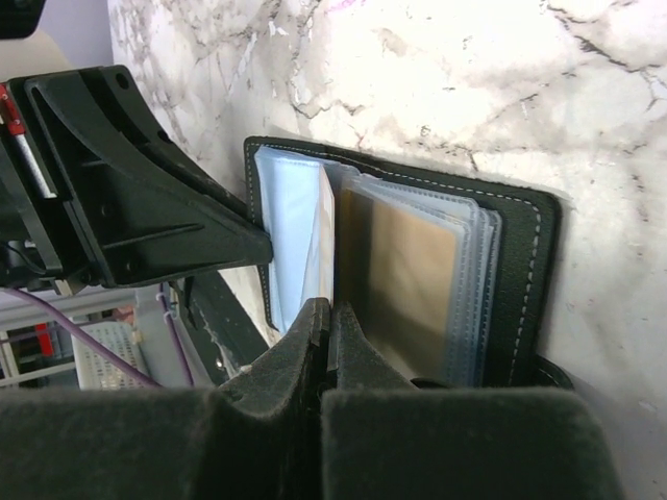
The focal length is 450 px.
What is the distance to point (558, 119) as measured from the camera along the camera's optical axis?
0.322ft

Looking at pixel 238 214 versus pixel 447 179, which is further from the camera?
pixel 238 214

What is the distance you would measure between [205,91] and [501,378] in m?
0.264

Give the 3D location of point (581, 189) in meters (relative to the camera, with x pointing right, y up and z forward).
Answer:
(0.054, 0.013, 0.097)

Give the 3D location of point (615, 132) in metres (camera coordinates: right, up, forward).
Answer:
(0.057, 0.024, 0.089)

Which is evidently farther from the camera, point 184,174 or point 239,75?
point 239,75

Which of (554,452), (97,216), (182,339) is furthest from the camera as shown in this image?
(182,339)

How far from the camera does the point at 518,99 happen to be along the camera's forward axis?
0.347 feet

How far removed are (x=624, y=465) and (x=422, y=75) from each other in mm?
112

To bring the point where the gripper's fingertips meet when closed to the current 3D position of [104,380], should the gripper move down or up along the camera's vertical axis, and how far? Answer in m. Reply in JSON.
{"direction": "down", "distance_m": 0.201}

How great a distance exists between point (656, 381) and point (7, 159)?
0.240m

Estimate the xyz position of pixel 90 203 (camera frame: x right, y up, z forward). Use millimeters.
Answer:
(-111, 21, 210)

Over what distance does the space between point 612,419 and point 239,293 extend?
0.250m

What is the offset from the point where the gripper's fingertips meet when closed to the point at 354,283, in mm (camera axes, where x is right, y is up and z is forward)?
(8, 7, 21)

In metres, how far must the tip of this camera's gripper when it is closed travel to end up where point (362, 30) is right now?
0.094

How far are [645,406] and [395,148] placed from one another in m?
0.097

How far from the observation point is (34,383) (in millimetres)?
2366

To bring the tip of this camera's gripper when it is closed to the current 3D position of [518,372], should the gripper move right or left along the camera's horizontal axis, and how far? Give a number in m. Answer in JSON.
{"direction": "right", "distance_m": 0.046}

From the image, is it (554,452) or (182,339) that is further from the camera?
(182,339)

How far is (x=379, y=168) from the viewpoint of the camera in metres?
0.151

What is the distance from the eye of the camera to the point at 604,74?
0.088 metres

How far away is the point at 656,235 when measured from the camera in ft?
0.279

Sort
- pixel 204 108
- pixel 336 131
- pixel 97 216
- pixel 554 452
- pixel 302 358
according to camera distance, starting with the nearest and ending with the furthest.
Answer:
1. pixel 554 452
2. pixel 302 358
3. pixel 336 131
4. pixel 97 216
5. pixel 204 108

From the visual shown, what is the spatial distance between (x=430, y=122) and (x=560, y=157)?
42 mm

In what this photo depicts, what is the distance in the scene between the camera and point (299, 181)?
18.6 centimetres

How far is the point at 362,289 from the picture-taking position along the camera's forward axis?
166 millimetres

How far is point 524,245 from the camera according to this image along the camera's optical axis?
105 millimetres
